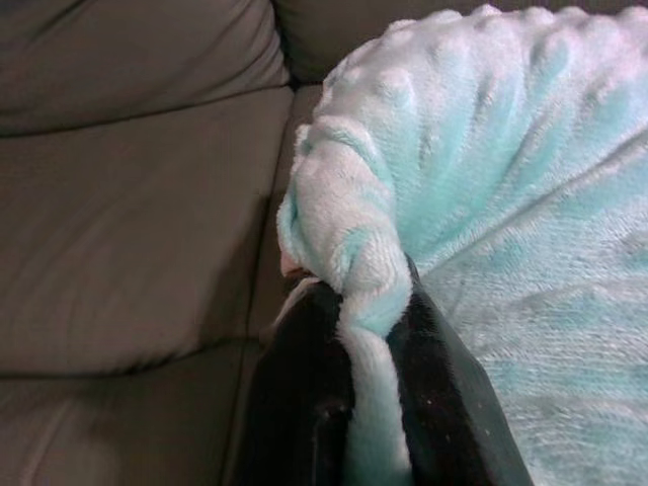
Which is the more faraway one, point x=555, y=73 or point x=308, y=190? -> point x=555, y=73
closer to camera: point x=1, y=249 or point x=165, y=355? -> point x=165, y=355
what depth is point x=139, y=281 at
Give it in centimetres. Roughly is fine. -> 36 cm
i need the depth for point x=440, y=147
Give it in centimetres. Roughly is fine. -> 11 cm
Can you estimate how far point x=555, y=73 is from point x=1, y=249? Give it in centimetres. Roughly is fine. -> 48 cm
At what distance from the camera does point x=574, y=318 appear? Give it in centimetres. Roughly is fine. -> 9 cm
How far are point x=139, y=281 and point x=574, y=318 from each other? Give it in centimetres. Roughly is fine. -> 34 cm
